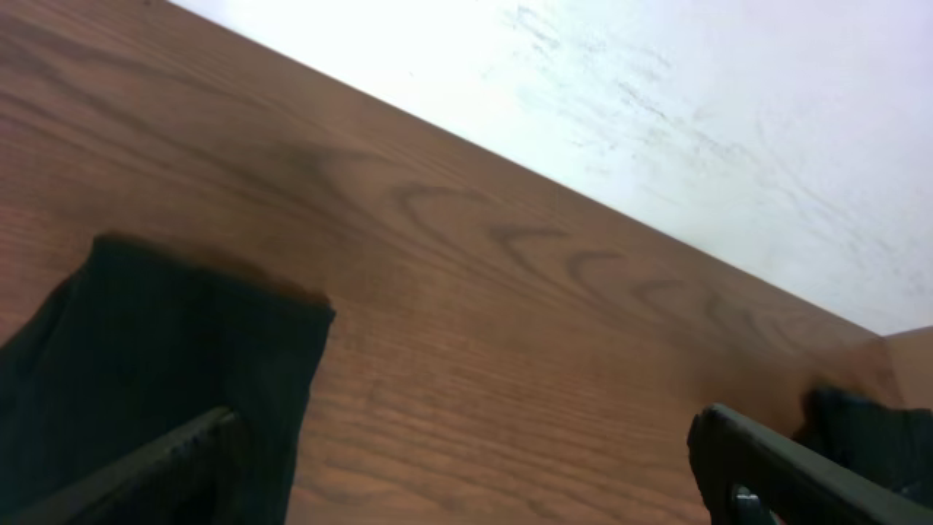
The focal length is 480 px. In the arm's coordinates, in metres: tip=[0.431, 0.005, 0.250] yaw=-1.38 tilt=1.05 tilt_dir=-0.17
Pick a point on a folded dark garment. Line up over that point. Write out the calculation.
Folded dark garment: pixel (147, 366)
Where the gripper would land: (244, 481)
Error right in the image: about -0.068 m
Error up in the image: about 0.055 m
Image right, in the arm's axes = (cos(yaw), sin(yaw)) = (cos(-1.38), sin(-1.38)) = (0.190, -0.982)
Image up, in the arm's axes = (-sin(yaw), cos(yaw)) = (0.982, 0.190)
Move = error right * image right + error up * image up = -0.068 * (0.190, -0.982) + 0.055 * (0.982, 0.190) = (0.041, 0.077) m
New position = tip + move = (0.431, 0.005) + (0.041, 0.077) = (0.472, 0.082) m
Distance to move = sqrt(0.041^2 + 0.077^2) = 0.087 m
Lined up before the move (within 0.02 m)? 0.087 >= 0.02, so no
